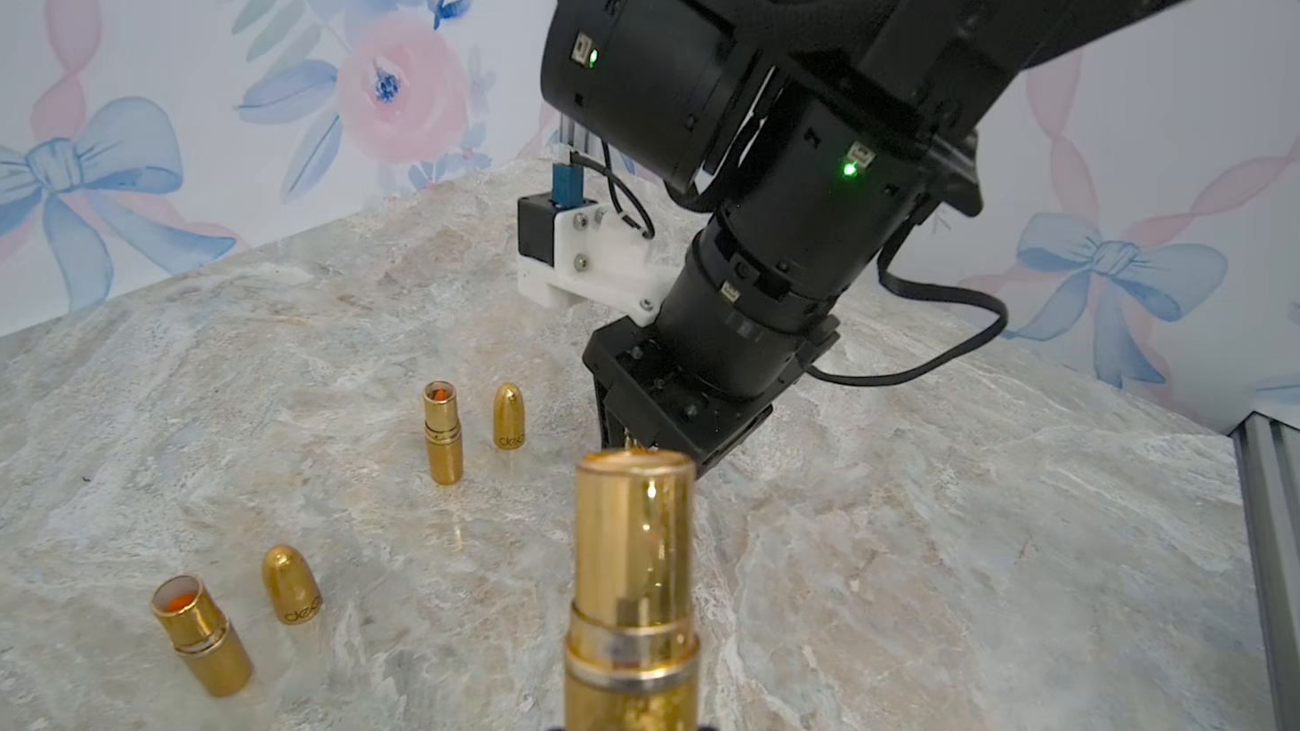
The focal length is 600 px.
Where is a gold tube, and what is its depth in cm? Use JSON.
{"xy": [629, 631], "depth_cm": 7.5}
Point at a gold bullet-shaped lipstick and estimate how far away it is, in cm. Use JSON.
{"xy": [440, 394], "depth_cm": 31.4}
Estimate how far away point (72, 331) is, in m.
0.390
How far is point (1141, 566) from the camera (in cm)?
36.8
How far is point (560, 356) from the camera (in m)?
0.440
